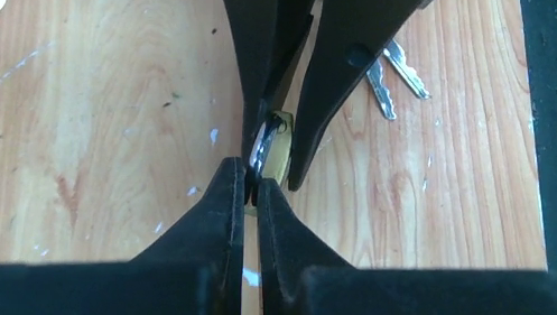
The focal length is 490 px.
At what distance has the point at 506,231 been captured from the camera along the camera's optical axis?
0.664ft

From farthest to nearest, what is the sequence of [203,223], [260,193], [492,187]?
[492,187], [260,193], [203,223]

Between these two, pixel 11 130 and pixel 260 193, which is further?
pixel 11 130

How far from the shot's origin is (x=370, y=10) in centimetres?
10.8

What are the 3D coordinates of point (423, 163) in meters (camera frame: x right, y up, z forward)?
(0.061, -0.002, 0.208)

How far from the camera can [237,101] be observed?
216 millimetres

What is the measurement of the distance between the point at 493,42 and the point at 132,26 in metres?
0.17

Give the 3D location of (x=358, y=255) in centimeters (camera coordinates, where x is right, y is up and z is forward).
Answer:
(3.3, -4.0, 20.4)

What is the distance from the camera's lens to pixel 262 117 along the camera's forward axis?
0.509 feet

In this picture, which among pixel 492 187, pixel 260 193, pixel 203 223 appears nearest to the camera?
pixel 203 223

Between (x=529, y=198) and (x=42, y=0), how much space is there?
0.24 metres

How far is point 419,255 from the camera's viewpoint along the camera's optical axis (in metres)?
0.20

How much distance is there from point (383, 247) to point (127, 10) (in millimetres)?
160

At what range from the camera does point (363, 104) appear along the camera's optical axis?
0.21m

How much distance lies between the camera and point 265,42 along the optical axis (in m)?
0.13

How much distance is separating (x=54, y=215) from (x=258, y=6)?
0.483 ft

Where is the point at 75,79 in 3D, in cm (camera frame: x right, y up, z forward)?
(-9.6, 3.7, 22.2)

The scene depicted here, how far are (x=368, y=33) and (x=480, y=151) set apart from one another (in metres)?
0.11

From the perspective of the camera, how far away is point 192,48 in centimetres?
22.1

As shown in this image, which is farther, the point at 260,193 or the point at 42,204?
the point at 42,204

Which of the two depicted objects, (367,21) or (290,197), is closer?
(367,21)

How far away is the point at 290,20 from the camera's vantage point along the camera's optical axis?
5.16 inches

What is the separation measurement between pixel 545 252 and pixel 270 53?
0.15m
